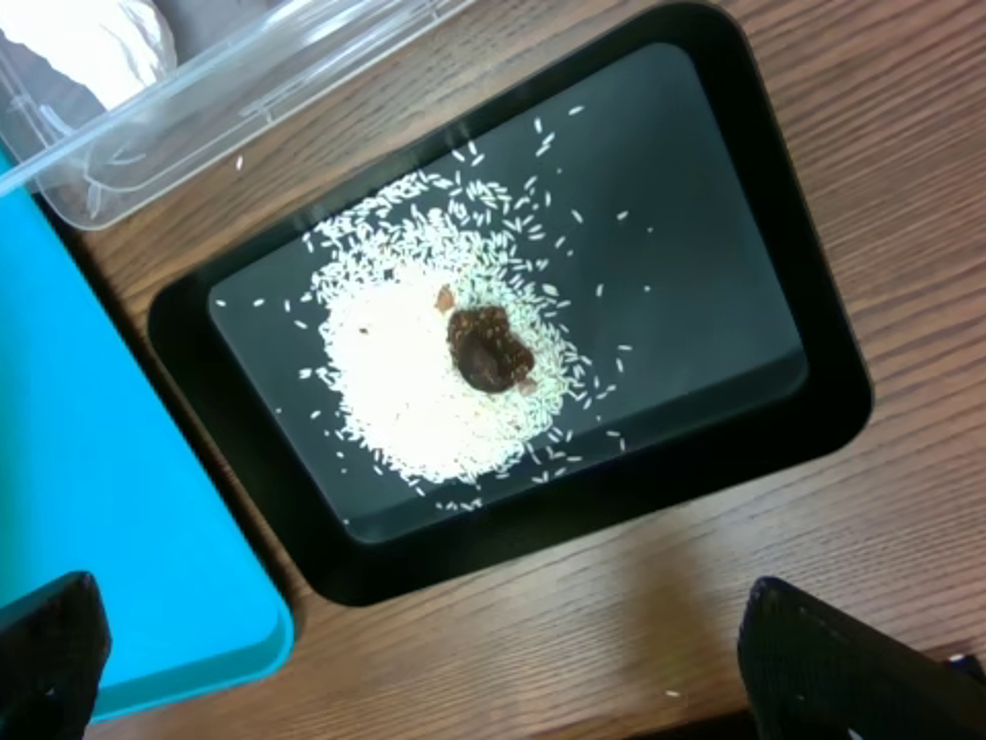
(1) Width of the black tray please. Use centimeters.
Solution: 19.9 cm
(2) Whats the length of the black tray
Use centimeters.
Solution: 28.4 cm
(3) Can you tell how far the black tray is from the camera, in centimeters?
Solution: 30.7 cm
